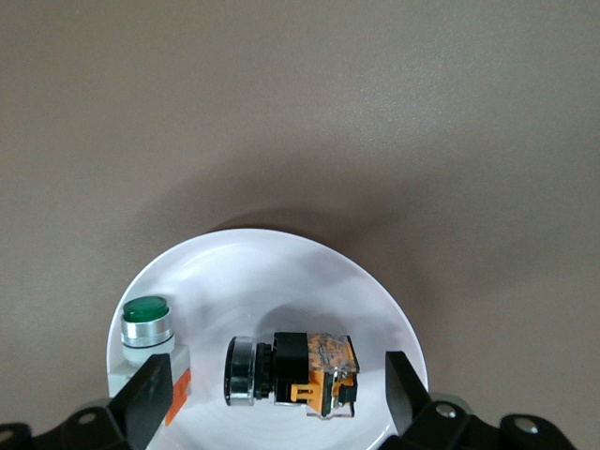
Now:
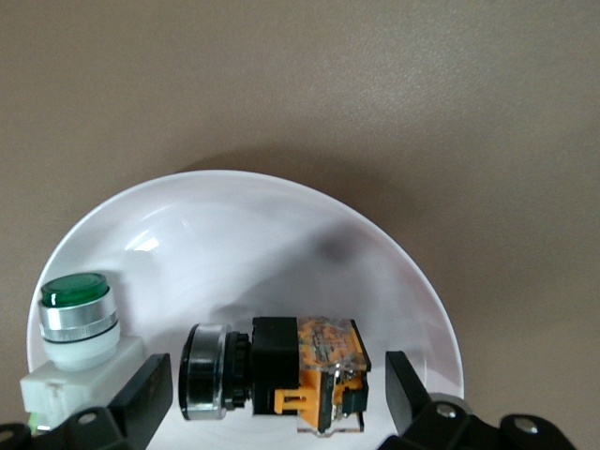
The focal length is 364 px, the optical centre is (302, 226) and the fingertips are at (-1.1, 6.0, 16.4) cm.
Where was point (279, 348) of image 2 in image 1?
[294, 355]
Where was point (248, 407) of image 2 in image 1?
[271, 397]
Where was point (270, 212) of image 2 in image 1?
[287, 256]
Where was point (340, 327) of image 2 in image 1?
[339, 341]
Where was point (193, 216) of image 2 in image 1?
[231, 257]
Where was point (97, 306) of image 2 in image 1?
[161, 322]
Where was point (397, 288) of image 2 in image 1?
[377, 311]
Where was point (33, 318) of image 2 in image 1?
[114, 328]
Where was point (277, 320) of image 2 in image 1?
[293, 334]
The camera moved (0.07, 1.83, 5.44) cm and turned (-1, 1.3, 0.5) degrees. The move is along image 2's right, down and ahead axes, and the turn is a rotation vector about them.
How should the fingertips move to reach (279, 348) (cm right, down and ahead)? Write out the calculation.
Match in image 1: (294, 355)
Lens distortion: small
Without the rotation = (294, 355) rotated by (1, -1.3, -0.5) degrees = (287, 348)
Disparity in x = 287 - 279 = 8 px, too small to triangulate
Estimated depth ≈ 13.1 cm
Right of the camera = (x - centre x) · depth / focal length = (279 - 302) · 13.1 / 364 = -0.8 cm
Down from the camera = (y - centre y) · depth / focal length = (348 - 226) · 13.1 / 364 = 4.4 cm
Offset = (right, down, depth) - fingertips = (-0.8, 4.4, 13.1) - (-1.1, 6.0, 16.4) = (0.3, -1.6, -3.3) cm
Between the fingers? no
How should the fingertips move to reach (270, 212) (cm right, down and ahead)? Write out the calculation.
Match in image 1: (287, 256)
Lens distortion: small
Without the rotation = (287, 256) rotated by (1, -1.3, -0.5) degrees = (279, 250)
Disparity in y = 250 - 212 = 38 px
Pixels from centre = 250 - 226 = 24 px
Depth = (focal length · move down - pixels from centre · move ahead) / disparity = (364 · 1.83 - 24 · 5.44) / 38 = (666.12 - 130.56) / 38 = 535.56 / 38 = 14.1 cm
Right of the camera = (x - centre x) · depth / focal length = (270 - 302) · 14.1 / 364 = -1.2 cm
Down from the camera = (y - centre y) · depth / focal length = (212 - 226) · 14.1 / 364 = -0.5 cm
Offset = (right, down, depth) - fingertips = (-1.2, -0.5, 14.1) - (-1.1, 6.0, 16.4) = (-0.1, -6.5, -2.3) cm
Between the fingers? no
